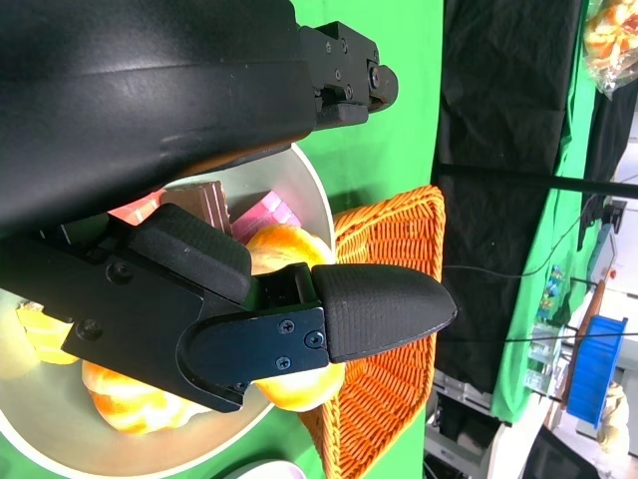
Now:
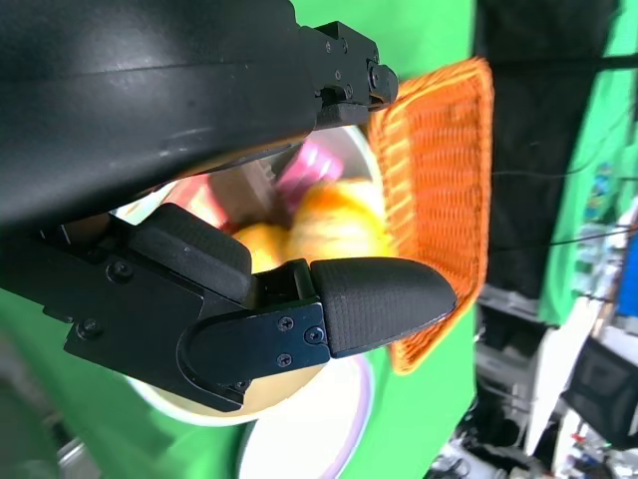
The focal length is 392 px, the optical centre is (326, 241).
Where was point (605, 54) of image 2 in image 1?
[557, 173]
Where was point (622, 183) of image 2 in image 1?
[573, 283]
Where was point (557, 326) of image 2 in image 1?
[510, 424]
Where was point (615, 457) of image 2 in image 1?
out of view
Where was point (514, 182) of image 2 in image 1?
[472, 277]
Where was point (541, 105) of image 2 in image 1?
[499, 209]
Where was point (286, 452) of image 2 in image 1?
out of view
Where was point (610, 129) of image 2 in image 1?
[562, 236]
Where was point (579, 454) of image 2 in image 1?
out of view
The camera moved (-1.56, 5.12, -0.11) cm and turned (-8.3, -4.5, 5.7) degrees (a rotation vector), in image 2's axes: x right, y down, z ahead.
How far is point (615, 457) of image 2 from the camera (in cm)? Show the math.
In image 1: out of view, so can't triangulate
Depth by eye ≈ 193.8 cm
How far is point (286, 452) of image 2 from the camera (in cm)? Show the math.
In image 1: out of view, so can't triangulate
Depth by eye ≈ 41.8 cm
